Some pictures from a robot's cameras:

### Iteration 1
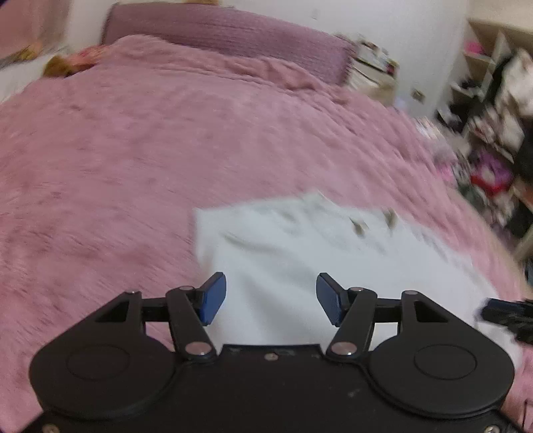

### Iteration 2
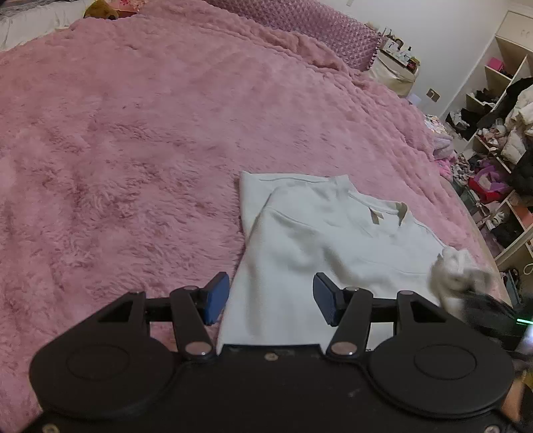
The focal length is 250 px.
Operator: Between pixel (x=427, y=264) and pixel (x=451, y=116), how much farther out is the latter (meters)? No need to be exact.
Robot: 1.8 meters
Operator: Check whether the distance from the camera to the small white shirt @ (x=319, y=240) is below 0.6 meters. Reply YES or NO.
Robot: YES
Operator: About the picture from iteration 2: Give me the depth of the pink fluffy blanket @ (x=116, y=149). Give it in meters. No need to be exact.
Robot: 0.3 meters
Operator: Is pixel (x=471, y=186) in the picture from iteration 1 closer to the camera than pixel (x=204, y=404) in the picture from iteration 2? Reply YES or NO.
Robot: NO
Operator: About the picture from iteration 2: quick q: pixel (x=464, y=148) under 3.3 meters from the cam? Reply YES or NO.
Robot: YES
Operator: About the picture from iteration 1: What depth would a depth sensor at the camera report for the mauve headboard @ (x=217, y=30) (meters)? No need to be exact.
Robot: 1.2 meters
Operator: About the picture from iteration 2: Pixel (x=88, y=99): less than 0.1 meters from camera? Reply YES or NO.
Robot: NO
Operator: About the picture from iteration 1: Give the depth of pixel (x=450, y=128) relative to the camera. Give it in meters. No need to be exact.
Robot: 2.0 meters
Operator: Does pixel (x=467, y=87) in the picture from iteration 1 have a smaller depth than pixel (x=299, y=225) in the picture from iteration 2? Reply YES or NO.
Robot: NO
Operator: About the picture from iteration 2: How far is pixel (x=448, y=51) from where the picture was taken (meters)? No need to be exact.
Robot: 1.7 meters
